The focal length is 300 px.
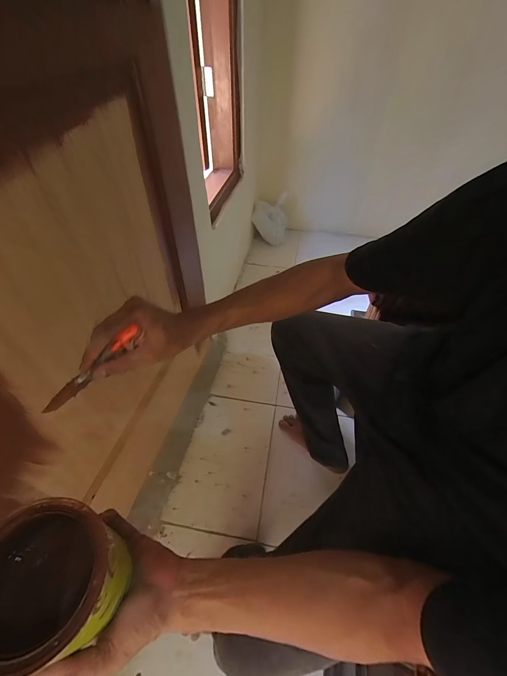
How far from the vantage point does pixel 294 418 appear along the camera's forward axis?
0.94 m

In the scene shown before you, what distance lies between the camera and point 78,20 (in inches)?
16.63

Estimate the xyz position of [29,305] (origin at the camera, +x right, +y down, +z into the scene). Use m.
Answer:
(-0.279, -0.041, 0.370)

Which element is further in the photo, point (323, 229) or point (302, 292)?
point (323, 229)

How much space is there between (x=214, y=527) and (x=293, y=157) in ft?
4.38

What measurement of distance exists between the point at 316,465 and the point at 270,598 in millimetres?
606

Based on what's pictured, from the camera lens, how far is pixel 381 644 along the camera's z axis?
0.884ft

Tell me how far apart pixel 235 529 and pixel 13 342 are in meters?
0.68

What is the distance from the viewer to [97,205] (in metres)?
0.45

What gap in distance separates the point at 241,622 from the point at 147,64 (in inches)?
29.73

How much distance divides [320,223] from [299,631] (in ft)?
5.39

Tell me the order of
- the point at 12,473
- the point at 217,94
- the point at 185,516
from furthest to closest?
the point at 217,94, the point at 185,516, the point at 12,473

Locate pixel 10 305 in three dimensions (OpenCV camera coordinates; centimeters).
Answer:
(-28.4, -3.9, 34.7)

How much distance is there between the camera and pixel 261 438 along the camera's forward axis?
919mm

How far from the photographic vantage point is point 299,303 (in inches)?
16.79

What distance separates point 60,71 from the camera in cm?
49.9

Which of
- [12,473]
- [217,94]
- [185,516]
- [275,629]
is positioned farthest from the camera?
[217,94]

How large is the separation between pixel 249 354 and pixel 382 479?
730mm

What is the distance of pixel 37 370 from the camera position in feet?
1.29

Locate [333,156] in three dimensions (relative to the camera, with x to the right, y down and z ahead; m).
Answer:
(0.338, -0.763, 1.248)

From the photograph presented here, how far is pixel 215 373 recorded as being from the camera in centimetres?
106.8
